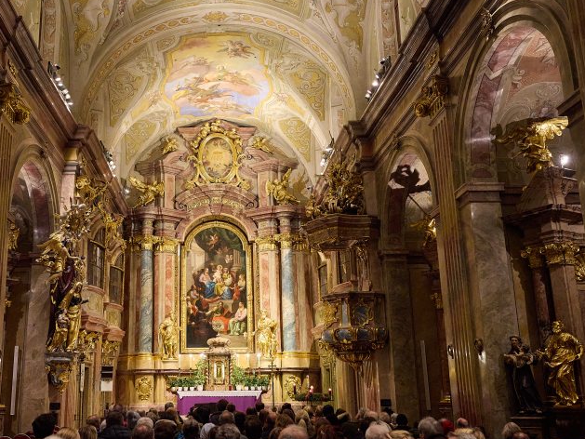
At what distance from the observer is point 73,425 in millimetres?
15287

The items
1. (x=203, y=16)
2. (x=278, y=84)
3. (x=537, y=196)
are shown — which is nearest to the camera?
(x=537, y=196)

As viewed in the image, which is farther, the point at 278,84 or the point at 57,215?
the point at 278,84

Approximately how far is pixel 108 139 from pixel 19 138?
785 cm

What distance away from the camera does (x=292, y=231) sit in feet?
77.5

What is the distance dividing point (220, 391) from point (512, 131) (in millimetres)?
12087

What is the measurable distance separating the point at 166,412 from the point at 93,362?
883 cm

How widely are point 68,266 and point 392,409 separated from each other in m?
7.28

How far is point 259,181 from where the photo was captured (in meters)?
24.6

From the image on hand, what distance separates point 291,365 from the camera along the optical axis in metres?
22.2

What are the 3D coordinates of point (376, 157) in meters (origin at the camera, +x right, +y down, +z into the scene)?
(1.91, -1.43, 16.06)

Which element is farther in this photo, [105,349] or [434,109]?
[105,349]

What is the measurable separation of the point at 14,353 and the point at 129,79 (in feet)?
30.5

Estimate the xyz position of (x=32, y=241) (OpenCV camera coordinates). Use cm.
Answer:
(-575, 49, 1474)

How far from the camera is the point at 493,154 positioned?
11311mm

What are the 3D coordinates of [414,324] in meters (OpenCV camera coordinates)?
(2.60, 2.25, 15.14)

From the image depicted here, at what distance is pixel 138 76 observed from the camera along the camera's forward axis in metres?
19.8

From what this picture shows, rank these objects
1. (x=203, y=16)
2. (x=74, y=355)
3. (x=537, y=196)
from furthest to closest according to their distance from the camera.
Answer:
1. (x=203, y=16)
2. (x=74, y=355)
3. (x=537, y=196)

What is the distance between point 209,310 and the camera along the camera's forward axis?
2336 centimetres

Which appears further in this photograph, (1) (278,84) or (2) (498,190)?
(1) (278,84)

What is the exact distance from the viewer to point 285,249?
2343 cm

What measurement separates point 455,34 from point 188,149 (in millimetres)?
14574

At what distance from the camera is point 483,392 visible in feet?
33.7
